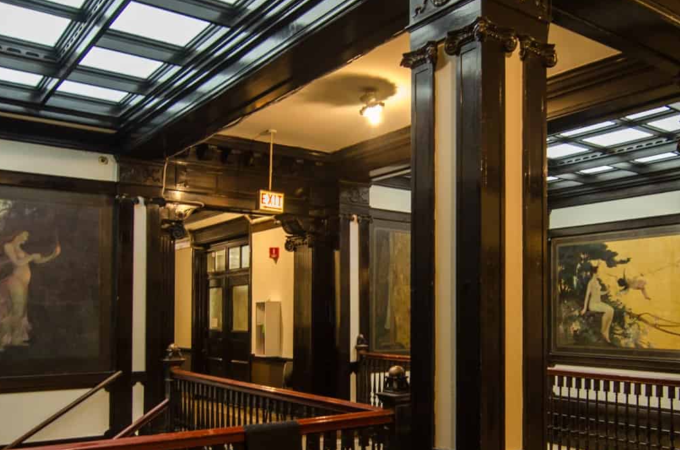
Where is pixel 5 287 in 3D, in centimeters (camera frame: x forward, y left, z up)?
(598, 306, -60)

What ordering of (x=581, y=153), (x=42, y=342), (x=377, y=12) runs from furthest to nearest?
(x=581, y=153)
(x=42, y=342)
(x=377, y=12)

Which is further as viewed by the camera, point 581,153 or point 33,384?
point 581,153

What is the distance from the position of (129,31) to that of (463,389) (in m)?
3.35

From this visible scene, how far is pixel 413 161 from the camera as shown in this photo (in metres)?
3.04

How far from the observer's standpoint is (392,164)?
7.21 metres

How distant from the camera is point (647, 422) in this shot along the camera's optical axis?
16.2 ft

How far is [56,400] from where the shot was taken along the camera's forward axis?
6105 mm

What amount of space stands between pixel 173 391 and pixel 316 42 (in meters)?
3.71

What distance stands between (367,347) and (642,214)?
161 inches

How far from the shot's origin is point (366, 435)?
10.1 feet

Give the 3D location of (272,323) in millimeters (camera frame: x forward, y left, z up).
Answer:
(8913, 935, -1406)

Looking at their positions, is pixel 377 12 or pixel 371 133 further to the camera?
pixel 371 133

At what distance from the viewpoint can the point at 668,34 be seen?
3655mm

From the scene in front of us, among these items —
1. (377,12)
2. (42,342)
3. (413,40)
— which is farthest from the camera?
(42,342)

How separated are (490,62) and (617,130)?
13.8 feet

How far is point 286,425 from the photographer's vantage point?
2713 millimetres

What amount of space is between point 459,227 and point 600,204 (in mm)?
7063

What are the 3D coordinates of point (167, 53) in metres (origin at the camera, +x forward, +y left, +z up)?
(4.88, 1.24, 1.21)

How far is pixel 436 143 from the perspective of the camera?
2.92 metres

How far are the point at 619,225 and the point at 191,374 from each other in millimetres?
6079

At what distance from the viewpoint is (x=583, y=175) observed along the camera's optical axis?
28.1 feet

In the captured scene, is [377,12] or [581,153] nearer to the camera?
[377,12]
